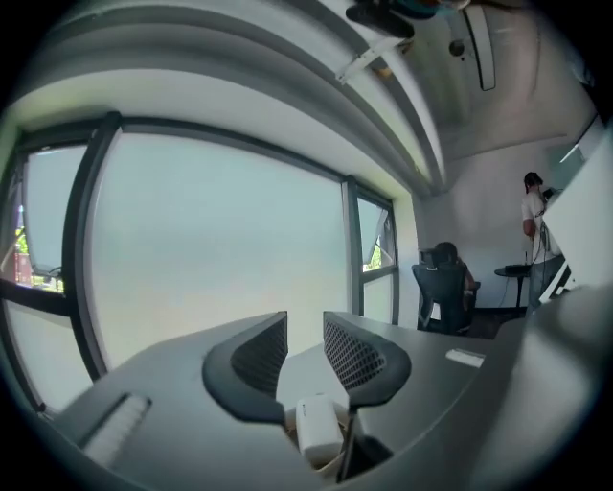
measured depth of the point at 243,143 (metres): 0.67
the point at 428,242–the point at 390,310 distance (metres): 1.42
closest to lens, the point at 428,242 or the point at 367,224: point at 367,224
depth offset the point at 389,245 relative to the point at 214,160 (metres): 1.10
the point at 274,110 vs the point at 390,310 closest: point at 274,110
direct distance the point at 214,160–the point at 367,224 (metres): 1.54
